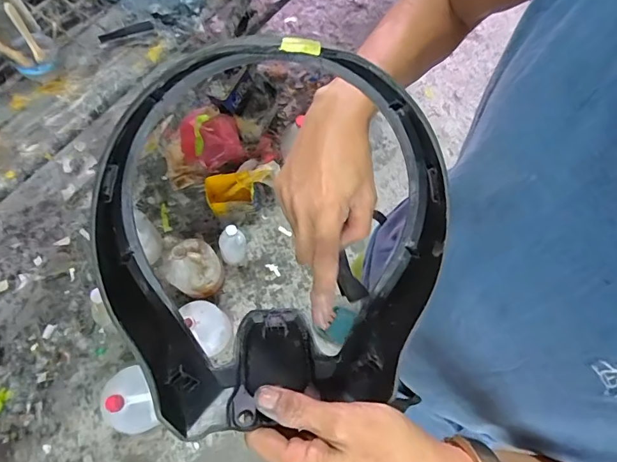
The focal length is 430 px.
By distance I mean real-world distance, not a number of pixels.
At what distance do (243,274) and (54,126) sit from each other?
0.766m

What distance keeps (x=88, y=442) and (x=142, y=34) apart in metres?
1.136

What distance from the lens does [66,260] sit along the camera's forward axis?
1.389 m

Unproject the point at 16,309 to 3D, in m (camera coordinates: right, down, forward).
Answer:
(-0.932, 0.250, 1.361)

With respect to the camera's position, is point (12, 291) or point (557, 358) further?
point (12, 291)

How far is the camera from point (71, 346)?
4.325ft

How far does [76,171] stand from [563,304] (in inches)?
63.47

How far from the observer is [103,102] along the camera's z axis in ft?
2.579

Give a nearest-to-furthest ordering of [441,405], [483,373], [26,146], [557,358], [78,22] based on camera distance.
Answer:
[557,358] → [483,373] → [441,405] → [26,146] → [78,22]

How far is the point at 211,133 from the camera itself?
4.869ft

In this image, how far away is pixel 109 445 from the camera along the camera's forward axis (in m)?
1.242

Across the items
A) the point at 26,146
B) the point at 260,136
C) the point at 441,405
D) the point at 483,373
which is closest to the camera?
the point at 483,373

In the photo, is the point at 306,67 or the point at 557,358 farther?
the point at 306,67

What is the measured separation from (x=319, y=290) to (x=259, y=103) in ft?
4.278

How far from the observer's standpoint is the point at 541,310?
26.2cm

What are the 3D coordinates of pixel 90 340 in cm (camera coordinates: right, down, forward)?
(-67.6, 33.9, 132.1)

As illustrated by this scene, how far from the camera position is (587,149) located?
226mm

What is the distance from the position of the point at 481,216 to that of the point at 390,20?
0.693 feet

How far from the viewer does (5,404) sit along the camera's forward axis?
1.257 metres

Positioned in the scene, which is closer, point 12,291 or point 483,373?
point 483,373

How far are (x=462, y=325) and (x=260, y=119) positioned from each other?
131.2cm

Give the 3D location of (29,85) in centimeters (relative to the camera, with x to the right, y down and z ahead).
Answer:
(-51.4, -26.7, 78.2)

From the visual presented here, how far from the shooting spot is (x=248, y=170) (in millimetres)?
1366
